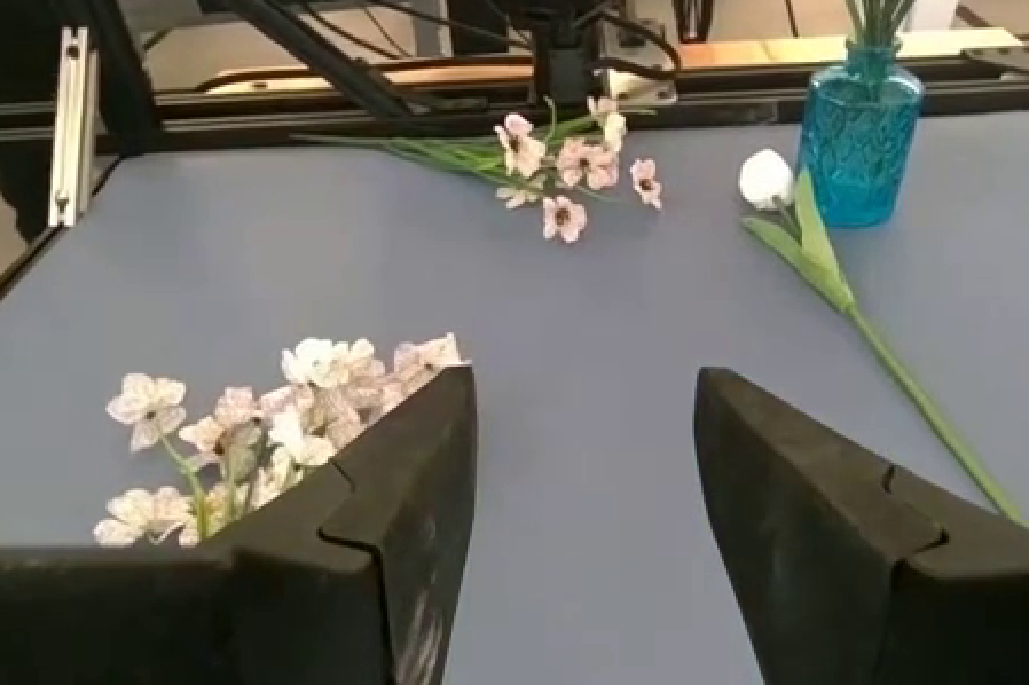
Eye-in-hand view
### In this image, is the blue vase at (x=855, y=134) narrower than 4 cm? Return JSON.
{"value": false}

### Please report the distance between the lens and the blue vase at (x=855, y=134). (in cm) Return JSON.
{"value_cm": 42}

